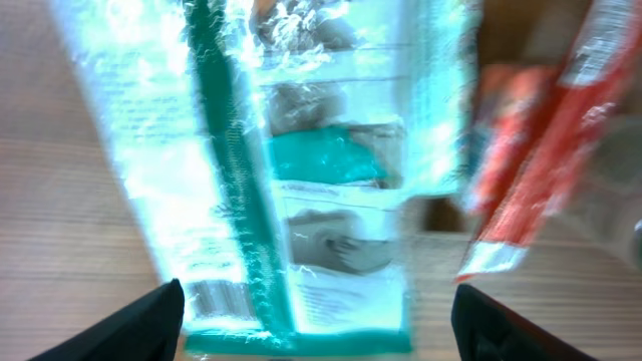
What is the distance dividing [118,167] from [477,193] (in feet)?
0.58

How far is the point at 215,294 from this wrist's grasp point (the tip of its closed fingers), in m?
0.10

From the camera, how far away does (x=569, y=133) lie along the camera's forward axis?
0.14 m

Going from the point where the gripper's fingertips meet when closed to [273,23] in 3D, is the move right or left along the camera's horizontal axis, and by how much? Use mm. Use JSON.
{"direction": "left", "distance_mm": 18}

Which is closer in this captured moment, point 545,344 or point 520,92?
point 545,344

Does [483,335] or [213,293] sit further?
[213,293]

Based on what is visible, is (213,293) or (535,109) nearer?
(535,109)

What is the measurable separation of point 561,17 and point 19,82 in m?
0.24

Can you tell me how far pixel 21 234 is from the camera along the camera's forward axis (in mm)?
164

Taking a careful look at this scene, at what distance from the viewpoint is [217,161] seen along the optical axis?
0.461ft

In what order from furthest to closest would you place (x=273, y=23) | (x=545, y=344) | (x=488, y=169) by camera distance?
(x=488, y=169) > (x=273, y=23) > (x=545, y=344)

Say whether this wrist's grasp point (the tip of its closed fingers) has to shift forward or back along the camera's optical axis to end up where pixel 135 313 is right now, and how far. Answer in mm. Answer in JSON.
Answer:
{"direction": "back", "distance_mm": 23}

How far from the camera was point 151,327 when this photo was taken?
78 millimetres

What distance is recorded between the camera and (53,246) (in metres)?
0.17

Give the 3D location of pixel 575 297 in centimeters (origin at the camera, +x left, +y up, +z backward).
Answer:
(-19.3, -8.8, -24.1)

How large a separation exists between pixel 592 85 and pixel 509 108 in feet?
0.10

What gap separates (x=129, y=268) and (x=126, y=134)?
80mm

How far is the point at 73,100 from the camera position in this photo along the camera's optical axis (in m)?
0.14

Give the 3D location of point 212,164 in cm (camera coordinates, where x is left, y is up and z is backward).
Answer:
(4.6, 0.6, -14.1)

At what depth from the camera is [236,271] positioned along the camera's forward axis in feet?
0.54

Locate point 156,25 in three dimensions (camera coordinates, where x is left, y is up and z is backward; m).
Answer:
(0.064, 0.062, -0.129)

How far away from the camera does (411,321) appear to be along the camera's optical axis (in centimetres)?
22.9

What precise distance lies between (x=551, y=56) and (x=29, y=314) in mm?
315

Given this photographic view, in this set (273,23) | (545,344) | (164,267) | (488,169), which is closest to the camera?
(545,344)

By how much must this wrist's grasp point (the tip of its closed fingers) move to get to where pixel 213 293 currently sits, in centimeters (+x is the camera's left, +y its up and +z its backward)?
(5.6, -2.6, -7.8)

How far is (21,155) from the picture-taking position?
14.8 cm

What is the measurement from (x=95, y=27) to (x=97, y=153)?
0.185 ft
